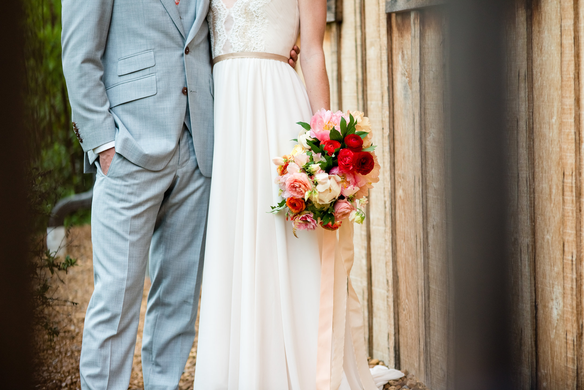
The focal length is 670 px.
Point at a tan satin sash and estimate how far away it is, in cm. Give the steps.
Pixel: (250, 56)
Edge pixels: (213, 58), (287, 57)
Apparent span = √((287 − 213)² + (58 − 57)²) = 74 px
Actual span ≈ 23.9 cm
Distance = focal length × actual span / apparent span = 670 × 23.9 / 74 = 216.4 cm
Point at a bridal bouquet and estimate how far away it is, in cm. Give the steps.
Pixel: (327, 172)
Edge pixels: (295, 235), (355, 111)
Apparent span = √((355 − 295)² + (235 − 111)²) = 138 px
Actual span ≈ 41.3 cm
Distance = focal length × actual span / apparent span = 670 × 41.3 / 138 = 200.5 cm
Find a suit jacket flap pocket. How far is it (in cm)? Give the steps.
Pixel: (131, 90)
Edge pixels: (108, 97), (155, 82)
Apparent span = √((155 − 108)² + (97 − 82)²) = 49 px
Actual span ≈ 15.4 cm
Distance = focal length × actual span / apparent span = 670 × 15.4 / 49 = 210.6 cm
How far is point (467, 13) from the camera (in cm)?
113.0
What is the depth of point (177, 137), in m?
2.120
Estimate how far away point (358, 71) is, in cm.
276.8
